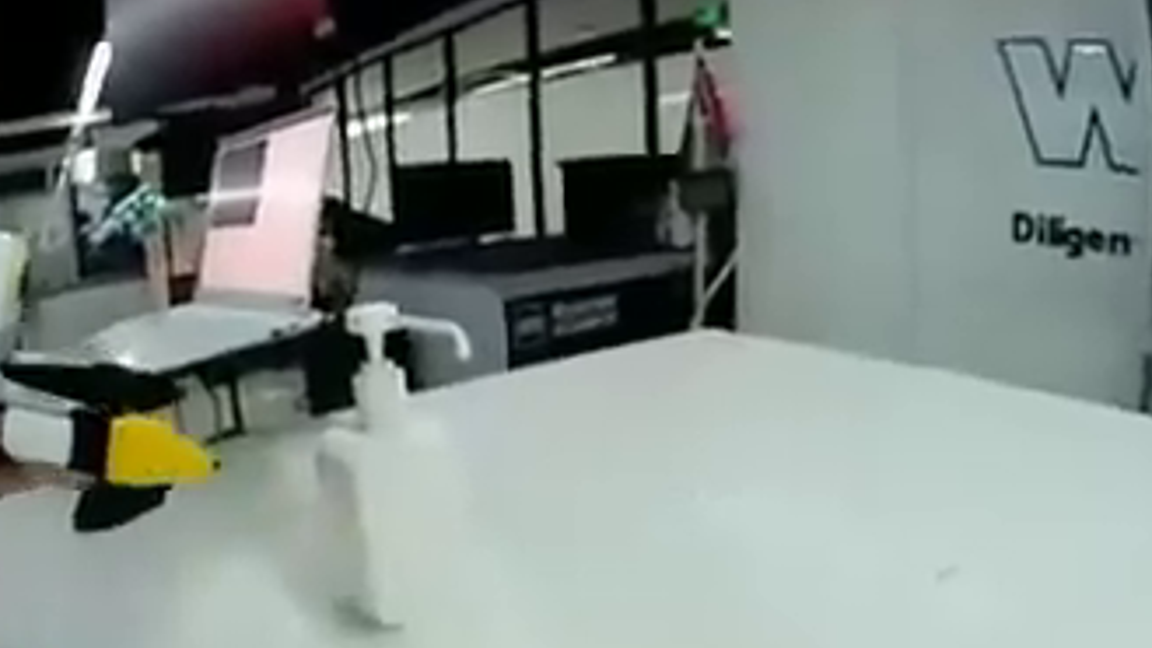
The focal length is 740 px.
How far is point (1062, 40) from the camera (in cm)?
186.3
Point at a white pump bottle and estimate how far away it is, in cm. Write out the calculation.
Location: (386, 467)
Edges: (319, 463), (456, 468)
Span in the image = √((456 - 319)² + (468 - 463)²) = 137 px
Physical span ≈ 8.4 cm
Distance from the camera = focal length · physical span / span in the image = 740 · 8.4 / 137 = 45.4 cm
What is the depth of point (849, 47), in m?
2.417
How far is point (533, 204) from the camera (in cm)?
449.8
